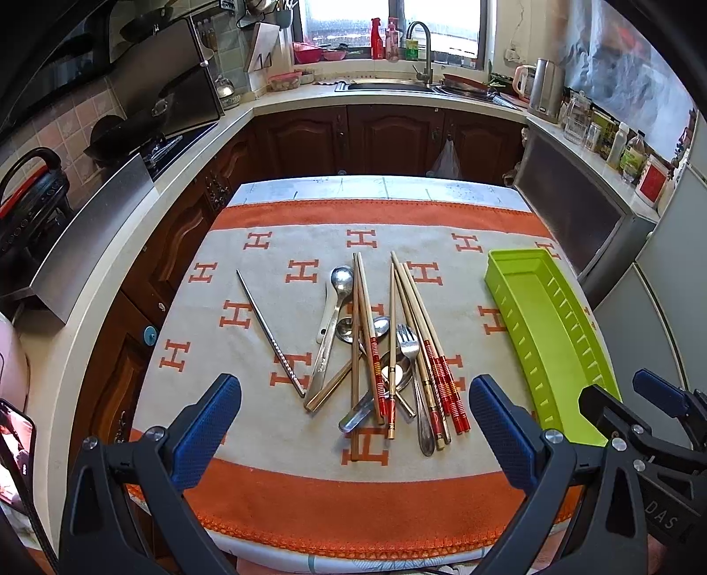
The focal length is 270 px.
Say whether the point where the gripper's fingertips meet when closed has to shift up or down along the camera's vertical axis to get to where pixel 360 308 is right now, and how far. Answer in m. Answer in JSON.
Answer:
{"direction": "up", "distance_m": 0.024}

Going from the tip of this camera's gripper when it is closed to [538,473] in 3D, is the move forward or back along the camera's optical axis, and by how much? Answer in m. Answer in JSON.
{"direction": "back", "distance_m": 0.079}

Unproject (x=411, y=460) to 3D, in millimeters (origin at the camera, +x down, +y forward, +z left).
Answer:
(165, 241, -61)

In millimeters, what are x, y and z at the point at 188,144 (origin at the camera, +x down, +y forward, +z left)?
(-433, 564, 455)

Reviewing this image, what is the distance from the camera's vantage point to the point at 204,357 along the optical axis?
0.32 m

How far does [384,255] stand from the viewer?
41.0cm

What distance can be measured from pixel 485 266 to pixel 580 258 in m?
0.59

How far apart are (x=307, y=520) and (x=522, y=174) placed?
1289 mm

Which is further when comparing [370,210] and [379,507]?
[370,210]

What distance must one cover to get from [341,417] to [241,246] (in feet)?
1.09

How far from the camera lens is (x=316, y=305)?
1.186 ft

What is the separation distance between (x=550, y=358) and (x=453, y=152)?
922 mm

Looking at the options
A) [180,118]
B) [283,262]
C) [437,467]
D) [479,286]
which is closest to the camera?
[437,467]

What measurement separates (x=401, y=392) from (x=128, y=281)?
17.15 inches

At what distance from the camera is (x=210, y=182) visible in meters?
0.58

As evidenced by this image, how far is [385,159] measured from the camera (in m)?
0.98

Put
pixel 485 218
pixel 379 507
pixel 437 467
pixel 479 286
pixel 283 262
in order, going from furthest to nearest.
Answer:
pixel 485 218
pixel 283 262
pixel 479 286
pixel 437 467
pixel 379 507

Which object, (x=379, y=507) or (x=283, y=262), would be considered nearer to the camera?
(x=379, y=507)

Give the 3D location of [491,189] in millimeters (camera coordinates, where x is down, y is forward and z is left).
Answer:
(-264, 545, -331)

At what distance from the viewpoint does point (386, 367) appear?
0.970 ft

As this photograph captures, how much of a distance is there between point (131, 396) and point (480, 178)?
54.06 inches

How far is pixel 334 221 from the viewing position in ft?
1.53

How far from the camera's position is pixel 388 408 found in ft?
0.85

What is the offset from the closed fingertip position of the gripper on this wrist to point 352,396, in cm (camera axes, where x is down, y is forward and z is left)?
(7.0, 15.2, -0.1)

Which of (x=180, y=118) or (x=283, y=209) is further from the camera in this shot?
(x=180, y=118)

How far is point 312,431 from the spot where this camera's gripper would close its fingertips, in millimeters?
175

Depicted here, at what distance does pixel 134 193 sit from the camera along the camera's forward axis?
372mm
